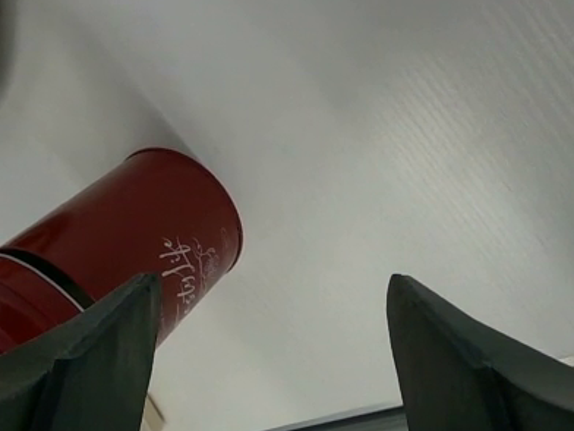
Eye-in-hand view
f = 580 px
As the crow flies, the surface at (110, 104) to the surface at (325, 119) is 13 cm.
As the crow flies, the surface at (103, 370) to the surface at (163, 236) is 16 cm.
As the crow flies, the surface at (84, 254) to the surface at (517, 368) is 19 cm.
